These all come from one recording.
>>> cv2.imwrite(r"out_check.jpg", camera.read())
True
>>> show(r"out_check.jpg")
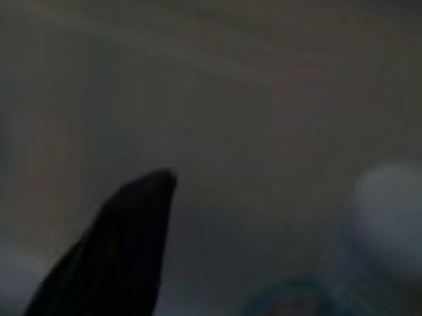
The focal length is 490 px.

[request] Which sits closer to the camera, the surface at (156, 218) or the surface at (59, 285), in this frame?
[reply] I'd say the surface at (59, 285).
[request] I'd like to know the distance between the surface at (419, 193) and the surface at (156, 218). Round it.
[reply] About 2 inches, straight-line.
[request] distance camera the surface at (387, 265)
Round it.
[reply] The camera is 3 inches from the surface at (387, 265).
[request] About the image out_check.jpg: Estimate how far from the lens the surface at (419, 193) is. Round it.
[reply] About 4 inches from the camera.
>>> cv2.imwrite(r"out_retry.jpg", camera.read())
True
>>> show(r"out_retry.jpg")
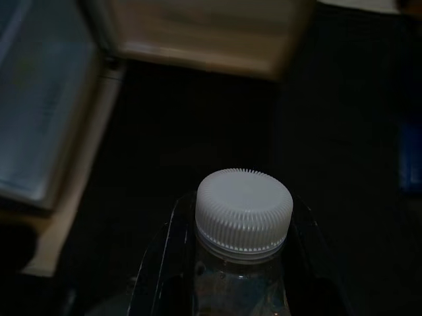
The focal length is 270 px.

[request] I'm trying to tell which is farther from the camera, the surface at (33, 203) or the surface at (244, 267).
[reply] The surface at (33, 203) lies farther out.
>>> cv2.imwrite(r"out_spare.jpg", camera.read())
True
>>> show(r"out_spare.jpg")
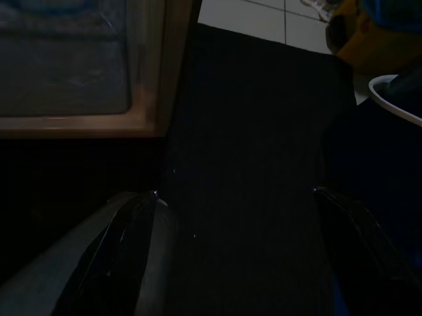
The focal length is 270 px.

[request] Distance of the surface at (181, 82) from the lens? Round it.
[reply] Roughly 10 inches from the viewpoint.
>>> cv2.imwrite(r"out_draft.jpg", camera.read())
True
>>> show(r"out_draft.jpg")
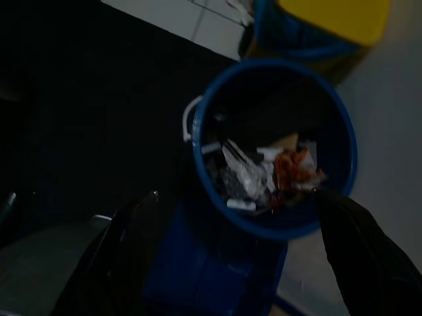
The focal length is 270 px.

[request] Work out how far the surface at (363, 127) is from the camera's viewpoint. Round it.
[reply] Roughly 14 inches from the viewpoint.
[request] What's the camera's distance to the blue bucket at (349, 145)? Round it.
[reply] Looks like 14 inches.
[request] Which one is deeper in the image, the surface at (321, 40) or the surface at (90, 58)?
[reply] The surface at (90, 58) is farther.
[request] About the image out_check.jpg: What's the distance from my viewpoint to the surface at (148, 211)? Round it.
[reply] 4 inches.
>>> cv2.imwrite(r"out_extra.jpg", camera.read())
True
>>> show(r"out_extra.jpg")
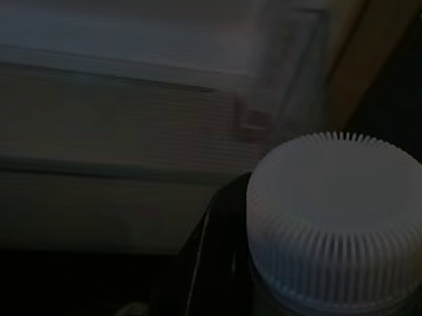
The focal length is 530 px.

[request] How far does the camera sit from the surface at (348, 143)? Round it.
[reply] About 3 inches from the camera.
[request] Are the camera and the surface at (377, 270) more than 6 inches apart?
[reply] no
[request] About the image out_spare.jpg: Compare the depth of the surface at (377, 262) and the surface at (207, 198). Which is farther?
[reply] The surface at (207, 198).
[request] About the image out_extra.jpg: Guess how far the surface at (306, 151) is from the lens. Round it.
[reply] The depth is 3 inches.
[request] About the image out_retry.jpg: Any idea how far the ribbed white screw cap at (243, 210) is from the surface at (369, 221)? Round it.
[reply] Roughly 21 inches in a straight line.
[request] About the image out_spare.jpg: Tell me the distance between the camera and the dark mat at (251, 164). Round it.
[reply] Roughly 16 inches.
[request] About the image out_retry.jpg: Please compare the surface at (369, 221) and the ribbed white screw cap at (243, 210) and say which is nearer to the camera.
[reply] The ribbed white screw cap at (243, 210) is closer to the camera.
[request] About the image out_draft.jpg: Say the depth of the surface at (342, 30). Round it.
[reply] Looks like 14 inches.
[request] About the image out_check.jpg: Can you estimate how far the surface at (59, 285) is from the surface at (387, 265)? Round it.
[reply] That's roughly 2 inches.
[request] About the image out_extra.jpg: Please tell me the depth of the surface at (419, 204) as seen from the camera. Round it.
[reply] Maybe 3 inches.
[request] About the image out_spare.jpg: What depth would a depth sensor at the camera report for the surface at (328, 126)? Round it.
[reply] Estimated at 19 inches.
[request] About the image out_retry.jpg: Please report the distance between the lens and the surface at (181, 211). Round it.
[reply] That's 3 inches.
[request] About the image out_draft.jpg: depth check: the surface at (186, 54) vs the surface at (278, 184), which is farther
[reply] the surface at (186, 54)
